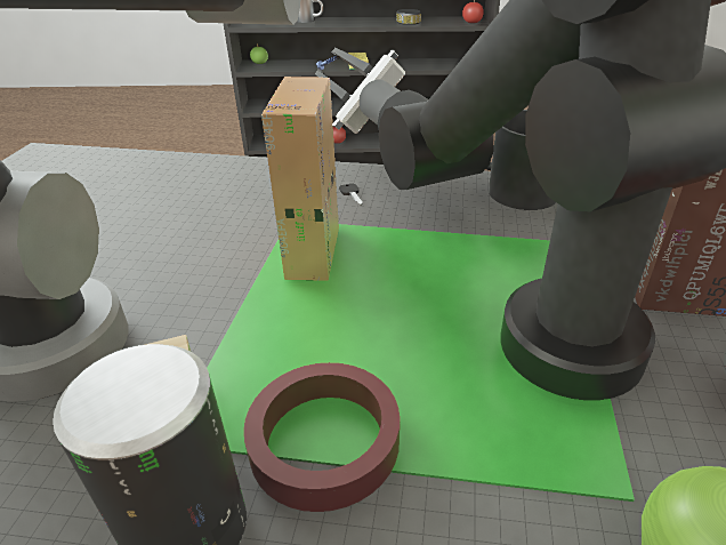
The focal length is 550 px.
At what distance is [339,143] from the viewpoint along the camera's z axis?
213.4 centimetres

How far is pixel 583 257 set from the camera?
13.68 inches

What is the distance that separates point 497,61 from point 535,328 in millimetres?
195

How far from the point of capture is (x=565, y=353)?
379mm

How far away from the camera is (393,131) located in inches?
22.02

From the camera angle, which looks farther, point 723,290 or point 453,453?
point 723,290

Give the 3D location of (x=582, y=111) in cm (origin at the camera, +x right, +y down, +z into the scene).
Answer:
(12.1, -8.8, 29.3)

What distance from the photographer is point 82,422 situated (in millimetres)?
240

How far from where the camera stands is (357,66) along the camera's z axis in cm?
70.2

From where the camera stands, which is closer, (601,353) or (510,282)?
(601,353)

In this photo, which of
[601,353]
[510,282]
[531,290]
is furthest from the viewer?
[510,282]

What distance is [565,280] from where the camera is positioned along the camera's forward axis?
36.5 centimetres

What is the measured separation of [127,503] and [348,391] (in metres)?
0.171

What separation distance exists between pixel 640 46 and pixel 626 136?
49mm

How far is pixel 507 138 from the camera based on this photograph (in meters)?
0.583

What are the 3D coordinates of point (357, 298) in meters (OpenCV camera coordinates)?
(-0.004, 0.023, 0.490)

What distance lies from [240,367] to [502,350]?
0.205 metres
